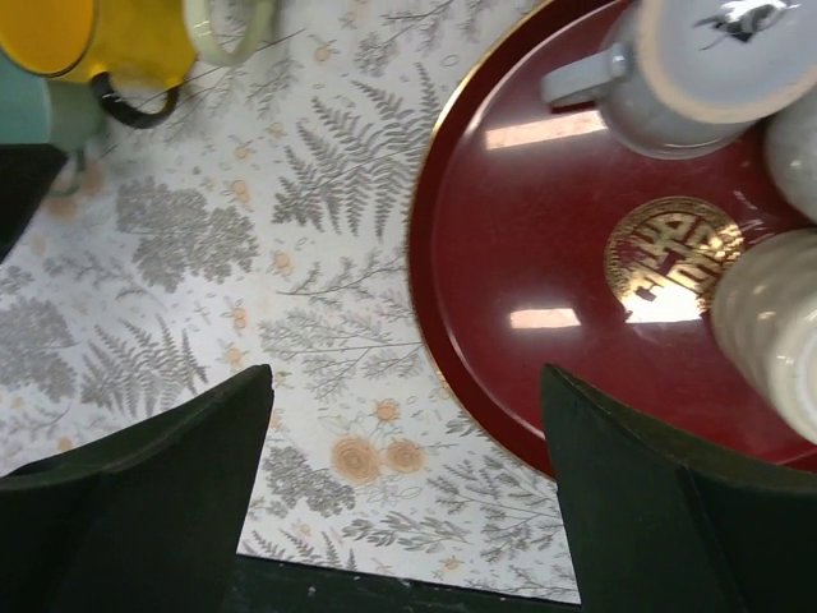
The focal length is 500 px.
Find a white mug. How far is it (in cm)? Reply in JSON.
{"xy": [764, 303], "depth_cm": 22.3}
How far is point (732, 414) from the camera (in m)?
0.294
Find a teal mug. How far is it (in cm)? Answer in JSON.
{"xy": [35, 120], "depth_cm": 36.1}
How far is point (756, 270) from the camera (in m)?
0.247
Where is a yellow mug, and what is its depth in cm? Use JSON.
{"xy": [141, 44], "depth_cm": 29.1}
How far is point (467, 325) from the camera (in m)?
0.330
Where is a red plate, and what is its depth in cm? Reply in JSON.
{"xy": [575, 252], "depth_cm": 29.7}
